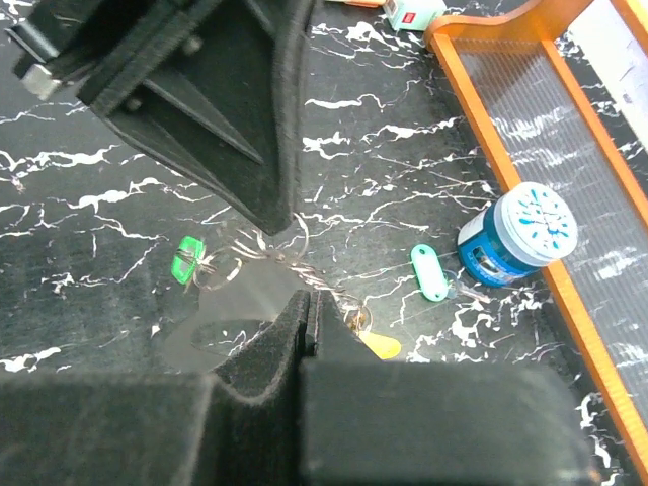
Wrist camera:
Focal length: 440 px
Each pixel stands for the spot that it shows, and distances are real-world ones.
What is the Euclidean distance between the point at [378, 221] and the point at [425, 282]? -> 63 mm
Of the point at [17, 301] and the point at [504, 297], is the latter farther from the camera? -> yes
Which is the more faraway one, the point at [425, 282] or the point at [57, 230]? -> the point at [425, 282]
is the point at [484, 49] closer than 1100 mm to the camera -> yes
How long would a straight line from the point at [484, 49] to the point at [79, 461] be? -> 550 mm
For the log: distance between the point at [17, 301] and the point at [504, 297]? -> 354 mm
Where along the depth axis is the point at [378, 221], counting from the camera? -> 363 mm
